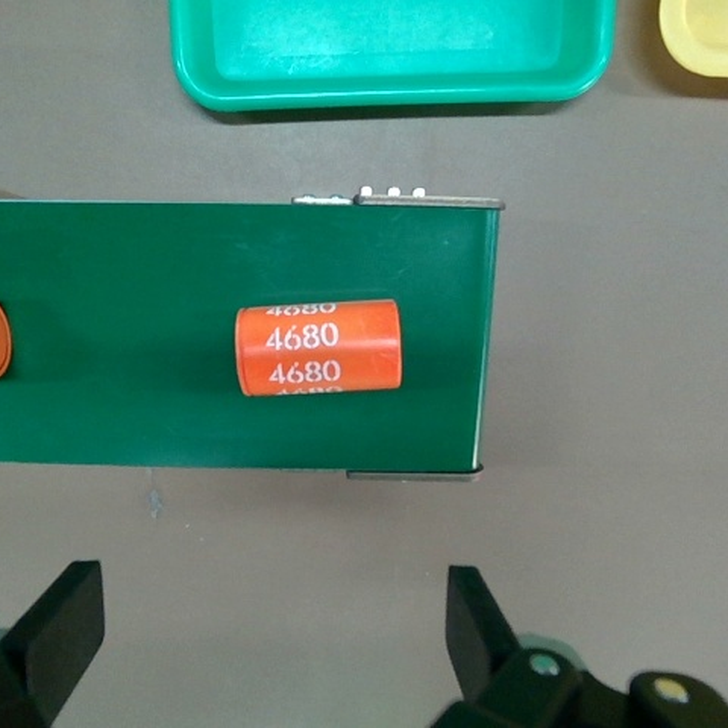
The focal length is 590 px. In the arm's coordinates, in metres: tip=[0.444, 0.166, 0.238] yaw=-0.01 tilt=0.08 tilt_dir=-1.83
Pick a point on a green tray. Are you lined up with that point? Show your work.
Green tray: at (392, 53)
Where the gripper would land: (302, 414)
Offset right in the image ≈ 0.057 m
Offset up in the image ≈ 0.209 m
Image right, in the arm's axes = (cos(yaw), sin(yaw)) = (cos(-0.01), sin(-0.01)) = (1.000, -0.010)
Image up, in the arm's axes = (-sin(yaw), cos(yaw)) = (0.010, 1.000)
Move = offset right * image right + offset up * image up = 0.057 * (1.000, -0.010) + 0.209 * (0.010, 1.000) = (0.059, 0.208) m
Target = tip + move = (0.444, 0.166) + (0.059, 0.208) = (0.503, 0.374) m
Length of the move = sqrt(0.059^2 + 0.208^2) = 0.216 m
Lined up (within 0.02 m)? 0.216 >= 0.02, so no
